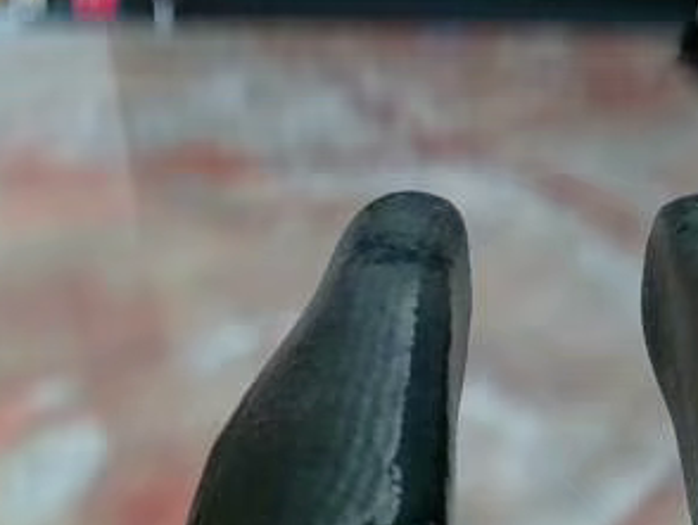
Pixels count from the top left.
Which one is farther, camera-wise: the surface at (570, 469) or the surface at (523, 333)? The surface at (523, 333)
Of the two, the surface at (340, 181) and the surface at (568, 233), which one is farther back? The surface at (340, 181)
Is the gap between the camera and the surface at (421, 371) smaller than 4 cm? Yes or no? No
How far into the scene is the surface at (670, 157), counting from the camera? Approximately 46.6 cm
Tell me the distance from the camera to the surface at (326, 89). Approximately 59.8 cm
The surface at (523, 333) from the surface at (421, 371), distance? Approximately 24.6 cm
